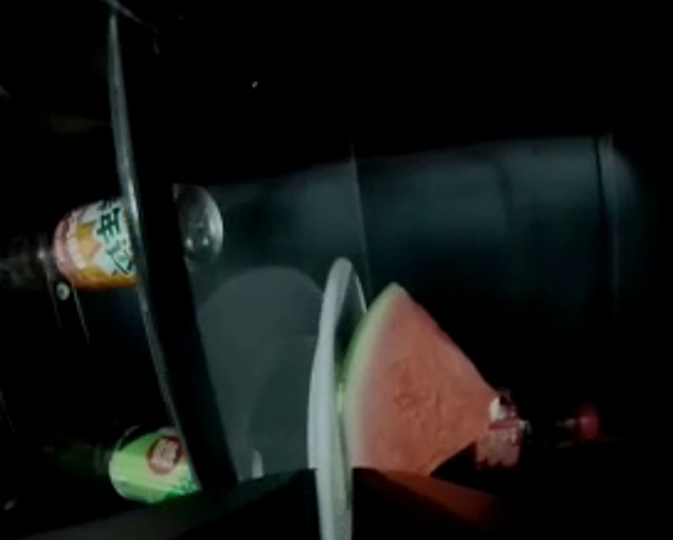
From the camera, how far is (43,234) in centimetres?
24.4

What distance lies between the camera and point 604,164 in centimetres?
24.8

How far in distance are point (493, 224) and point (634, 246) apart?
4.63 inches

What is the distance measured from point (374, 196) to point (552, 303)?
16.3 centimetres

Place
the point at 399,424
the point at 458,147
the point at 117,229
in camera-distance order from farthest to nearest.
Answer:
1. the point at 458,147
2. the point at 117,229
3. the point at 399,424

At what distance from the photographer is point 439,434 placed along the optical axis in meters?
0.14

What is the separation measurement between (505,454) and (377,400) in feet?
0.47

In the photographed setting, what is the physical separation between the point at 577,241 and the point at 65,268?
0.38m

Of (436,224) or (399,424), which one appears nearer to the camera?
(399,424)

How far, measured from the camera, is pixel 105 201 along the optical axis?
0.732ft

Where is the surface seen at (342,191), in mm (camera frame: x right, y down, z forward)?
(5, -61, 289)

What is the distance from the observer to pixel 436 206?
0.28m

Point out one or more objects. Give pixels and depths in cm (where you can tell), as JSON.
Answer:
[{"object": "white plate", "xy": [337, 454]}, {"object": "red watermelon wedge", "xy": [421, 390], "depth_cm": 14.5}]

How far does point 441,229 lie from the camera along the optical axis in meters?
0.28

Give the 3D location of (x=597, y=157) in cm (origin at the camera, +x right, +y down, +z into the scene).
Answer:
(20.1, -9.0, 24.9)

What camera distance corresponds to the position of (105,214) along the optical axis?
21.6 cm

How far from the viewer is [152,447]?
248 mm

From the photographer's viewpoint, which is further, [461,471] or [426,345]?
[461,471]
